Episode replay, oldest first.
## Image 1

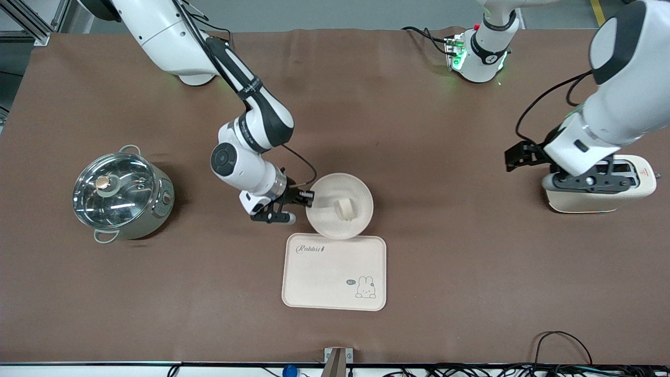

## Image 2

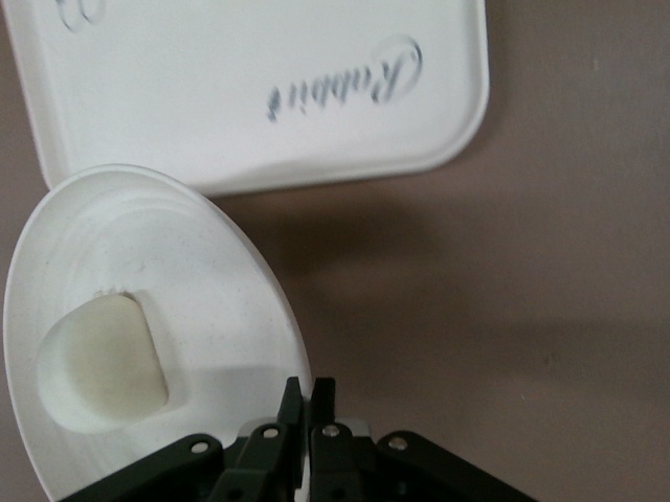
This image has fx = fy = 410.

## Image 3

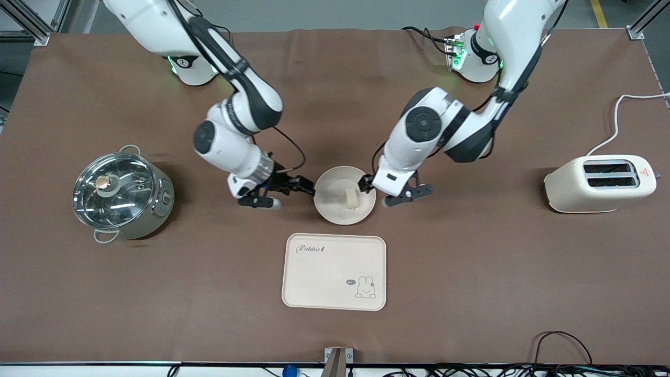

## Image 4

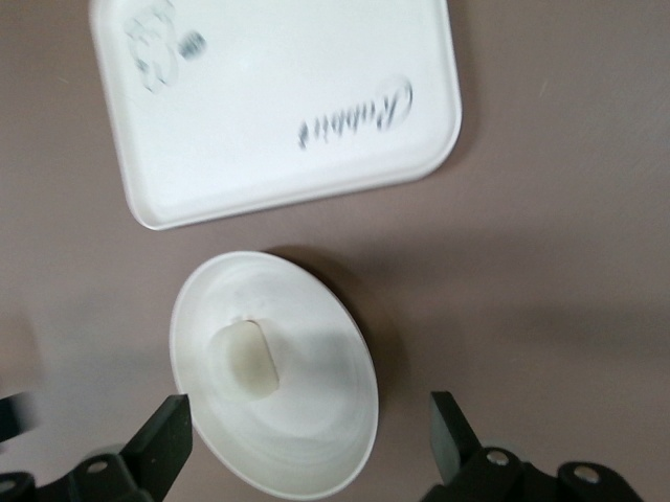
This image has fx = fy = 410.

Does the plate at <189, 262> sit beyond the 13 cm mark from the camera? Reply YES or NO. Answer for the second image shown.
YES
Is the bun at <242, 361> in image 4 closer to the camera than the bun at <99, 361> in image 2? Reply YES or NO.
NO
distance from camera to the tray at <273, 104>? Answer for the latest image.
approximately 29.5 cm
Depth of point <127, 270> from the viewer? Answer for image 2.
approximately 19.7 cm
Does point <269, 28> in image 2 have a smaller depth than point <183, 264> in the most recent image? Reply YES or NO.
YES
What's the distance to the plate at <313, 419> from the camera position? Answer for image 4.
approximately 31.9 cm
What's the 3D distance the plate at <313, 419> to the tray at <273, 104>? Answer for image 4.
approximately 24.4 cm
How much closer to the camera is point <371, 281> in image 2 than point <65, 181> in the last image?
22.3 cm
